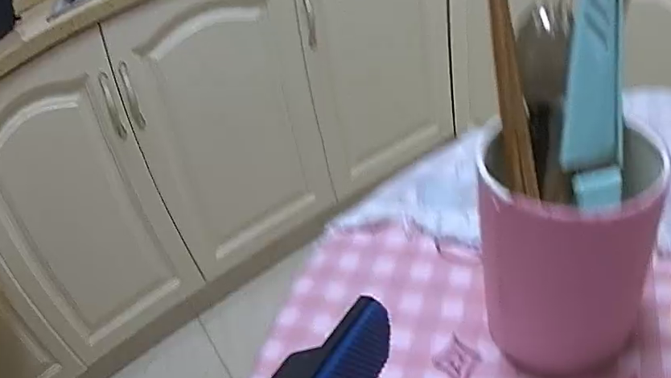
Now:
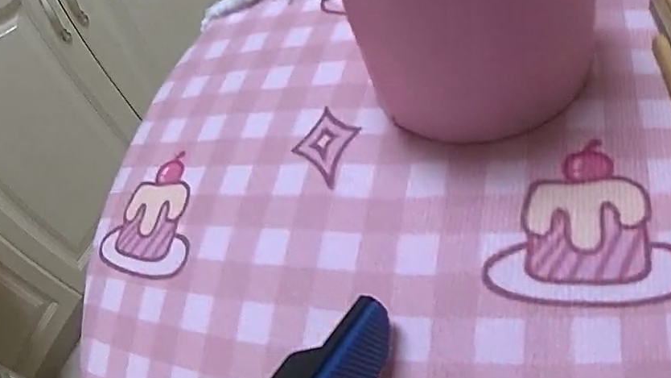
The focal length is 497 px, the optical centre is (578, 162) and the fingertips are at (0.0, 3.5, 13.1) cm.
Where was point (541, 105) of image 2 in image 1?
[604, 357]
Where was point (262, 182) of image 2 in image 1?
out of view
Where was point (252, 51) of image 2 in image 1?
[383, 273]
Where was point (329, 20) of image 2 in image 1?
[445, 264]
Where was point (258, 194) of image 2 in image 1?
out of view
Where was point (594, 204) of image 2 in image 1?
out of view
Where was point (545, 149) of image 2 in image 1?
out of view
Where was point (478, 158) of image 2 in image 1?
out of view
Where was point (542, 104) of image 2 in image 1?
[605, 356]
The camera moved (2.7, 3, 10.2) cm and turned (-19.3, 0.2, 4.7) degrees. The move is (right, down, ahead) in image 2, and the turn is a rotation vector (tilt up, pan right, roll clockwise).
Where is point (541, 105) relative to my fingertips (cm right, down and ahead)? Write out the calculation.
Same point in image 1: (604, 357)
Lens distortion: too large to triangulate
Depth ≈ 15.0 cm
Right of the camera = (x - centre x) * depth / focal length = (541 - 578) * 15.0 / 497 = -1.1 cm
Down from the camera = (y - centre y) * depth / focal length = (105 - 162) * 15.0 / 497 = -1.7 cm
Offset = (right, down, depth) - fingertips = (-1.1, -1.7, 15.0) - (0.0, 3.5, 13.1) = (-1.1, -5.2, 1.9) cm
Between the fingers? no
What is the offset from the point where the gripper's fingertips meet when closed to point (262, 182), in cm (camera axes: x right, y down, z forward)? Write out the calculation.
Same point in image 1: out of view, so can't triangulate
Depth ≈ 14.0 cm
Right of the camera ≈ -10.5 cm
Down from the camera ≈ 0.7 cm
Offset = (right, down, depth) - fingertips = (-10.5, 0.7, 14.0) - (0.0, 3.5, 13.1) = (-10.5, -2.8, 0.9) cm
Between the fingers? no
